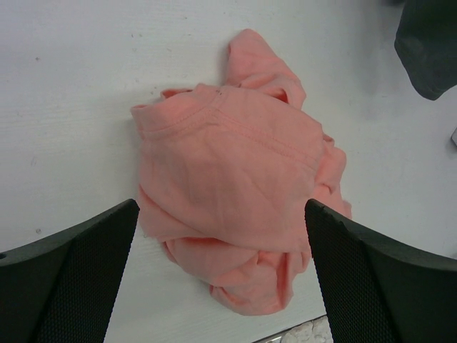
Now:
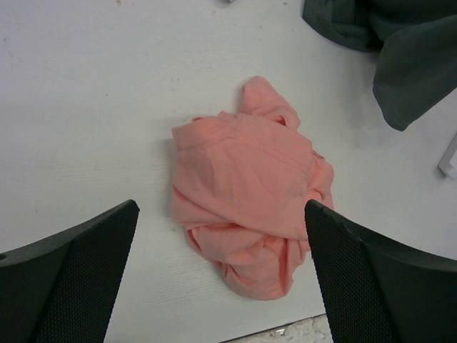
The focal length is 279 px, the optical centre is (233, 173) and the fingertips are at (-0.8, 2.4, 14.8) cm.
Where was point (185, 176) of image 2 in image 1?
[152, 174]
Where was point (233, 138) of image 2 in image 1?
[215, 125]
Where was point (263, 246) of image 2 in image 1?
[258, 262]
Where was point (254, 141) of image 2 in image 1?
[245, 126]
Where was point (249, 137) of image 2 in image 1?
[238, 122]
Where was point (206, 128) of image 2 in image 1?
[176, 111]
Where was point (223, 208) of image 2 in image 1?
[204, 220]
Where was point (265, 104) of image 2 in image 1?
[260, 70]
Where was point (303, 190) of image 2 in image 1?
[309, 189]
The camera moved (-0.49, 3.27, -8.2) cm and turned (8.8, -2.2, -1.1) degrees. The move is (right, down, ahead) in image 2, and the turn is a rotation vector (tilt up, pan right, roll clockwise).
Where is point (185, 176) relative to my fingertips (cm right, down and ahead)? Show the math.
Match in image 1: (152, 174)
Lens distortion: small
Without the rotation = (152, 174) rotated by (-8.8, 2.2, 1.1) degrees = (162, 216)
Disparity in y = 216 - 176 = 40 px
Pixels from centre = 216 - 173 = 43 px
Depth = (focal length * move down - pixels from centre * move ahead) / disparity = (279 * 3.27 - 43 * (-8.2)) / 40 = (912.33 - (-352.6)) / 40 = 1264.93 / 40 = 31.6 cm
Right of the camera = (x - centre x) * depth / focal length = (185 - 233) * 31.6 / 279 = -5.4 cm
Down from the camera = (y - centre y) * depth / focal length = (176 - 173) * 31.6 / 279 = 0.3 cm
Offset = (right, down, depth) - fingertips = (-5.4, 0.3, 31.6) - (-0.8, 2.4, 14.8) = (-4.6, -2.1, 16.8) cm
Between the fingers? no
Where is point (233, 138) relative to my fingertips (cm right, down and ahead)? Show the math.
Match in image 1: (215, 125)
Lens distortion: small
Without the rotation = (215, 125) rotated by (-8.8, 2.2, 1.1) degrees = (226, 168)
Disparity in y = 168 - 138 = 30 px
Pixels from centre = 168 - 173 = -5 px
Depth = (focal length * move down - pixels from centre * move ahead) / disparity = (279 * 3.27 - (-5) * (-8.2)) / 30 = (912.33 - 41) / 30 = 871.33 / 30 = 29.0 cm
Right of the camera = (x - centre x) * depth / focal length = (233 - 233) * 29.0 / 279 = 0.0 cm
Down from the camera = (y - centre y) * depth / focal length = (138 - 173) * 29.0 / 279 = -3.6 cm
Offset = (right, down, depth) - fingertips = (0.0, -3.6, 29.0) - (-0.8, 2.4, 14.8) = (0.8, -6.0, 14.2) cm
Between the fingers? no
